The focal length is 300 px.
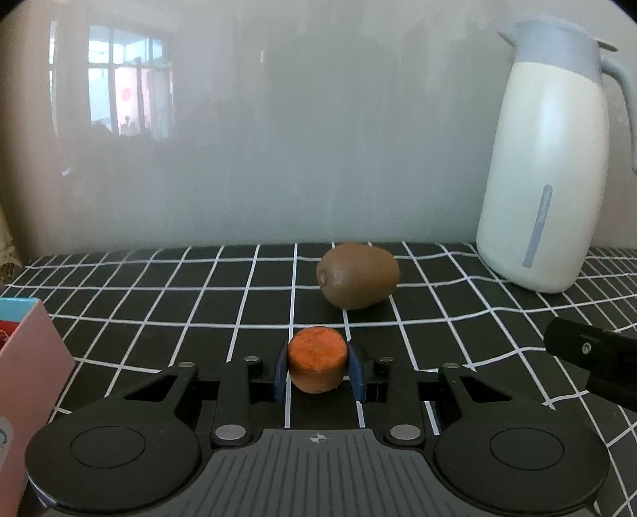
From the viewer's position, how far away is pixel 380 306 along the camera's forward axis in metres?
0.223

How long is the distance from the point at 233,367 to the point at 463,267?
24.3cm

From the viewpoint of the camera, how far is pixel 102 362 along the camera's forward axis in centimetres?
16.3

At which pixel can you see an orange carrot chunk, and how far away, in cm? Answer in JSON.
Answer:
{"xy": [317, 357], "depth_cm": 12.8}

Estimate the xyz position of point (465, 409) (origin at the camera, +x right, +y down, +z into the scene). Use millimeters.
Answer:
(38, 35, 66)

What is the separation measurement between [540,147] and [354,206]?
203 millimetres

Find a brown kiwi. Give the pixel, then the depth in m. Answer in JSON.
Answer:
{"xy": [357, 275], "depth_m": 0.198}

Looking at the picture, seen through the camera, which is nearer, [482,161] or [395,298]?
[395,298]

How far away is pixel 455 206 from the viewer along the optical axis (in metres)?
0.316

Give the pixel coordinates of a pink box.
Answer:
(24, 382)

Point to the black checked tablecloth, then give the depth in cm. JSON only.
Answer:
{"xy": [159, 302], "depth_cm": 22.2}

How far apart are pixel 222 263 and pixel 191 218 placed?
9.2cm

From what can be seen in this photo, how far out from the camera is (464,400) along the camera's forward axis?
0.231ft

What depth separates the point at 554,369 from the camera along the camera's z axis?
0.152 meters

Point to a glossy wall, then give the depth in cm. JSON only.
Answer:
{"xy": [279, 139], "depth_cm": 28.3}

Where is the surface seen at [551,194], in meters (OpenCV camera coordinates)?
(0.192, -0.067, 0.184)

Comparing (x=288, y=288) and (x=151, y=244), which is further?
(x=151, y=244)

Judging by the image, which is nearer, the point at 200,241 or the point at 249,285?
the point at 249,285

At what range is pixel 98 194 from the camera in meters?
0.300

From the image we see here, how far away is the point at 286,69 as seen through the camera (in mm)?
245

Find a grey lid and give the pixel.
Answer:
[556,45]

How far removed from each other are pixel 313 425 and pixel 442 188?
0.281 meters

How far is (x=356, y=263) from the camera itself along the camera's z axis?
0.200 metres
